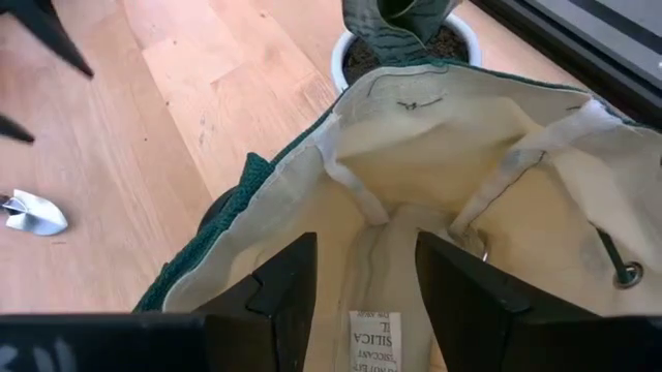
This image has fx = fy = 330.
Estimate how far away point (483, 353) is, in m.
0.07
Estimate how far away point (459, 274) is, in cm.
7.5
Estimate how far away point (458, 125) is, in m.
0.13
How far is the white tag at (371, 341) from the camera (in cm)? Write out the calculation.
Actual span: about 3.2 cm
Opposite edges: (350, 341), (400, 341)
Span in the image = 400 - 350 = 50 px
Depth = focal length * actual span / span in the image = 330 * 3.2 / 50 = 21.1 cm
